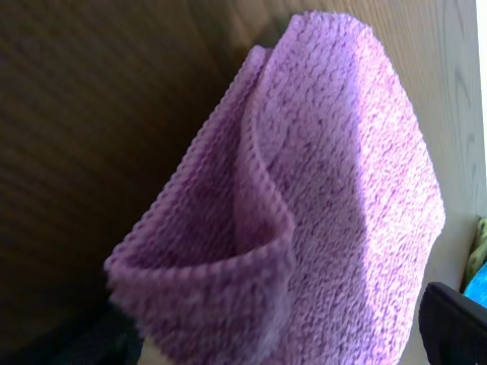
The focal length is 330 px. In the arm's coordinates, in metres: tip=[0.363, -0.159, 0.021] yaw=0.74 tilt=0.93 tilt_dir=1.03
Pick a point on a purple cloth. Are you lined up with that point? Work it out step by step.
Purple cloth: pixel (318, 302)
Spot straight below the gripper: (273, 299)
Offset right in the picture ≈ 0.012 m
Offset up in the picture ≈ -0.004 m
Picture right, in the arm's axes = (cos(yaw), sin(yaw)) = (cos(0.74), sin(0.74)) = (0.738, 0.674)
Picture up, in the arm's axes = (-sin(yaw), cos(yaw)) = (-0.674, 0.738)
Move = offset right * picture right + offset up * picture up = 0.012 * (0.738, 0.674) + (-0.004) * (-0.674, 0.738) = (0.012, 0.005) m
Target = tip + move = (0.363, -0.159) + (0.012, 0.005) = (0.375, -0.154) m
Length of the move = sqrt(0.012^2 + 0.005^2) = 0.013 m
Lined up (within 0.02 m)? 0.013 < 0.02, so yes
